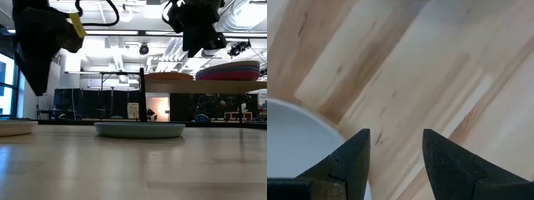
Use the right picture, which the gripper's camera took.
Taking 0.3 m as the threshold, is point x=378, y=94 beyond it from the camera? no
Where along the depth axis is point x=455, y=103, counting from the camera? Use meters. 0.187 m
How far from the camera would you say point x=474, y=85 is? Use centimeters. 18.7 cm
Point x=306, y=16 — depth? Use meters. 0.153 m
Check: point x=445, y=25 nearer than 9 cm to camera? no
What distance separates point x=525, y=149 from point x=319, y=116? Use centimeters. 19.4 cm
